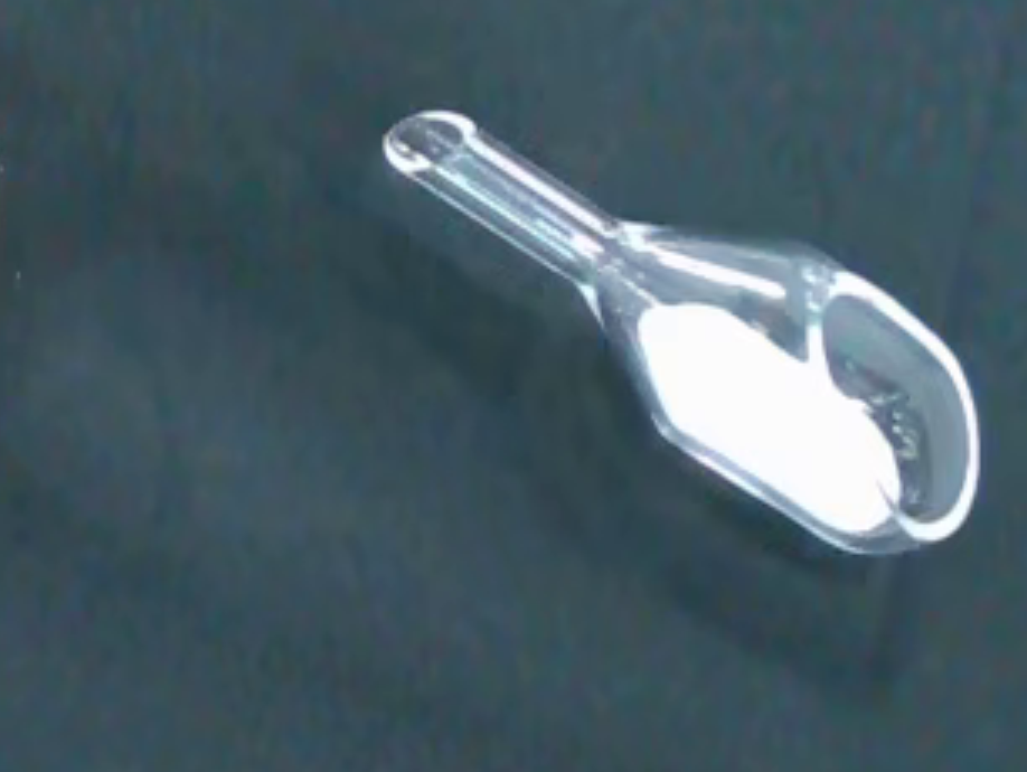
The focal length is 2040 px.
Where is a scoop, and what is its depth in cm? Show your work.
Location: (756, 391)
Opposite edges: (387, 133), (977, 492)
Size in the image = √((977 − 387)² + (492 − 133)²) = 691 px
True size ≈ 10.8 cm
Distance = focal length × true size / size in the image = 2040 × 10.8 / 691 = 31.9 cm
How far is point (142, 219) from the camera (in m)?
0.292
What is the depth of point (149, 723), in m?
0.272
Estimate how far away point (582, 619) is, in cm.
30.5
